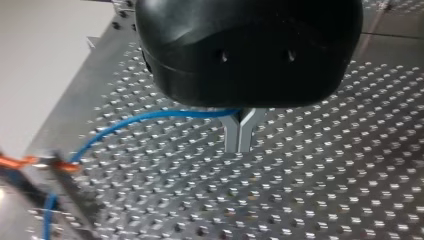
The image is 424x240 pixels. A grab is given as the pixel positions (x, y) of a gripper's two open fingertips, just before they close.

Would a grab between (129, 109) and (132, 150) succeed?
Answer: Yes

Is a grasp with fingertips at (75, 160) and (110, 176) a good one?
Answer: No

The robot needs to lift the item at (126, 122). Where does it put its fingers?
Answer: [[125, 117], [135, 140]]

